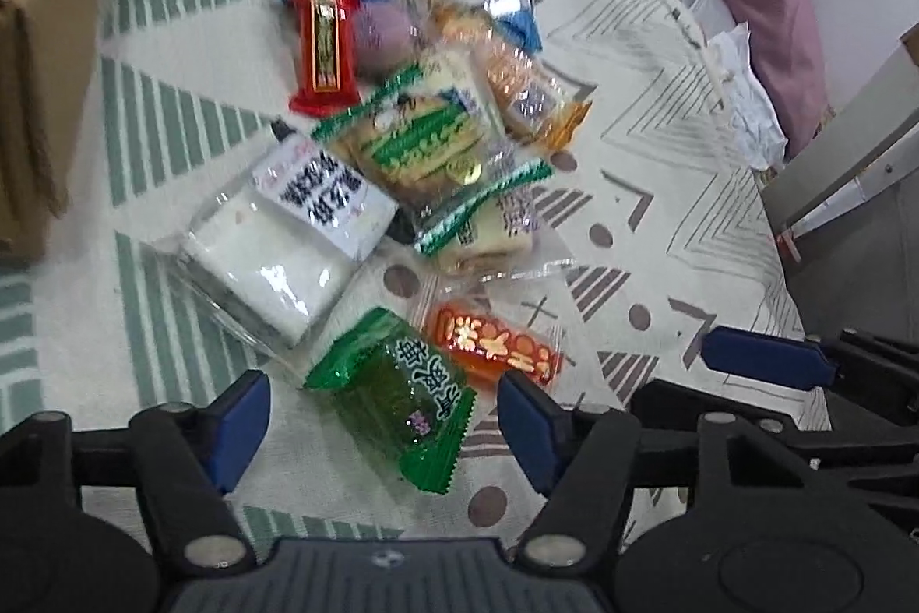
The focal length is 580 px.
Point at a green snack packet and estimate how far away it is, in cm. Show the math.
Position in the image: (399, 392)
Endpoints: (337, 340), (459, 446)
Size in pixels = √((459 - 337)² + (446 - 340)²) = 162 px
Physical size ≈ 4.9 cm
Distance from the camera = focal length × physical size / size in pixels = 580 × 4.9 / 162 = 17.5 cm
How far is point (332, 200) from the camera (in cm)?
19.1
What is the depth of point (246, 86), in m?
0.237
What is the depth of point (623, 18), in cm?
38.2
